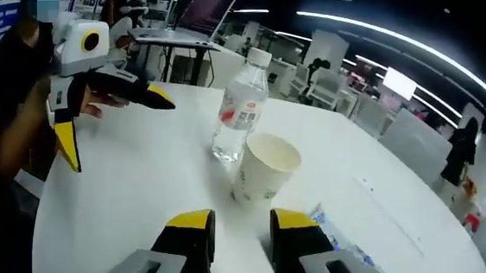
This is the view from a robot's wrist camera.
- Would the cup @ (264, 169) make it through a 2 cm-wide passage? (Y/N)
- N
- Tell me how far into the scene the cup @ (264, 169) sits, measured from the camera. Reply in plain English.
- Close to 18.2 cm.
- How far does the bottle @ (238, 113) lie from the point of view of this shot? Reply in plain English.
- I'd estimate 24.7 cm.
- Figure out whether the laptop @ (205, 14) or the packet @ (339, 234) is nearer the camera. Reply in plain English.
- The packet is closer to the camera.
